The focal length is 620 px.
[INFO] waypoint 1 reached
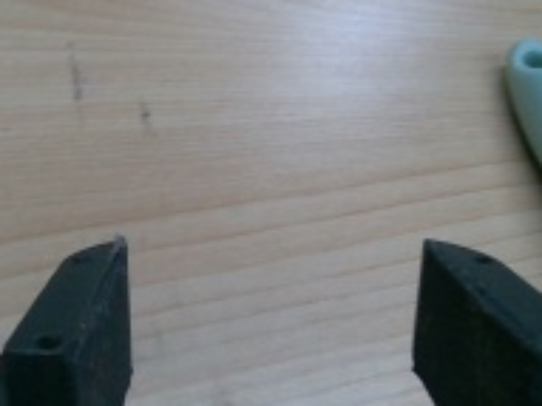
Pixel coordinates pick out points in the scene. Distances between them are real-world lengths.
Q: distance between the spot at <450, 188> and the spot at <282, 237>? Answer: Somewhere around 6.5 cm.
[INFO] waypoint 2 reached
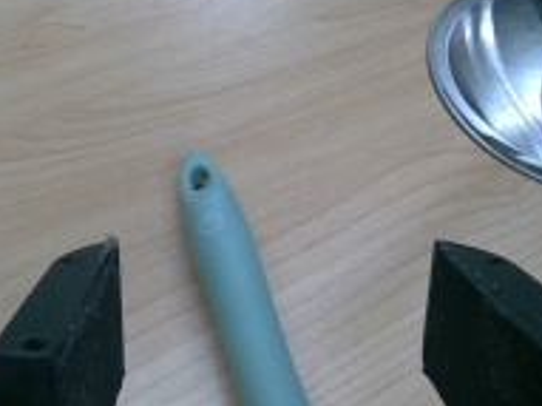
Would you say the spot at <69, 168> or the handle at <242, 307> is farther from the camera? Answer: The spot at <69, 168> is further away.
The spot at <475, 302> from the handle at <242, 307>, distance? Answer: It comes to 13.7 cm.
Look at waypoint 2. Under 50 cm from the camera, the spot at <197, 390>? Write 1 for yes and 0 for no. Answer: 1
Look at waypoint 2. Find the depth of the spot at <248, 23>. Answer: Roughly 33.1 cm from the viewpoint.
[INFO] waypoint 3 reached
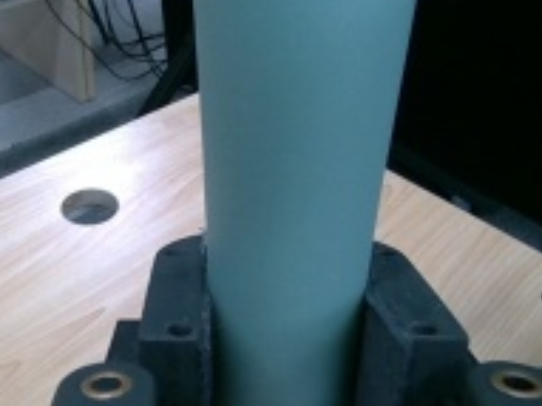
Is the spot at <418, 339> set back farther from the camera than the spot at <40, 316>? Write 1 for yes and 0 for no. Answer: 0
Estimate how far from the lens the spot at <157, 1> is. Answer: Its depth is about 187.6 cm.
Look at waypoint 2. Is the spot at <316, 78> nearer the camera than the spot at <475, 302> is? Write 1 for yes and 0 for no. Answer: 0
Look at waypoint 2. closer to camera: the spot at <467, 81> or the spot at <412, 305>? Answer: The nearer one is the spot at <412, 305>.
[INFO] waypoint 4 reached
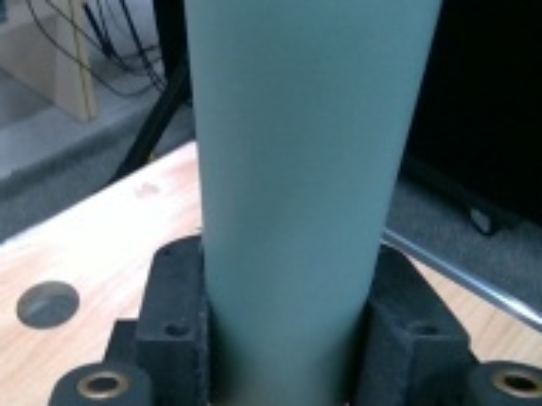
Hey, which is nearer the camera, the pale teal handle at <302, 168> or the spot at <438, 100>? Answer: The pale teal handle at <302, 168> is closest.
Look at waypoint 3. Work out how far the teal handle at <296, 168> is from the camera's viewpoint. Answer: That's 7.3 cm.
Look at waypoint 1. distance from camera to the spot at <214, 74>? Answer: I'd say 22.3 cm.
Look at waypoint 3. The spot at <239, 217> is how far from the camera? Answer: 7.8 cm, roughly.
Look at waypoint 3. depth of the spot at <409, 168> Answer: About 150.2 cm.
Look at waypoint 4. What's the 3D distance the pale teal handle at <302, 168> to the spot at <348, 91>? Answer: I'd say 1.0 cm.
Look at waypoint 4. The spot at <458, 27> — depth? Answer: About 118.2 cm from the camera.
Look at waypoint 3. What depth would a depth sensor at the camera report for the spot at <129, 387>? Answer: Around 6.7 cm.
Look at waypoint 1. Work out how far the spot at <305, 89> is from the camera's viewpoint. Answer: About 22.9 cm.
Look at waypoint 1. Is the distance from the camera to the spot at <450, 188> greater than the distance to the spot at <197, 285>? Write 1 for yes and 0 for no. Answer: 1
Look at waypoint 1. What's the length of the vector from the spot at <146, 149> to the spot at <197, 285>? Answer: The distance is about 5.1 cm.
